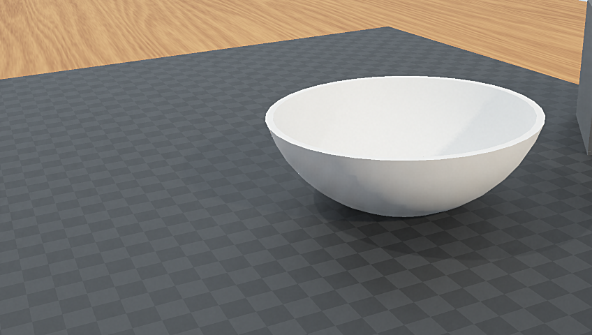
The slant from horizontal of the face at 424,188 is 62°.
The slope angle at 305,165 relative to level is 64°.
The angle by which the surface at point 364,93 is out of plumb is 20°.
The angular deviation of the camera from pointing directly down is 68°.
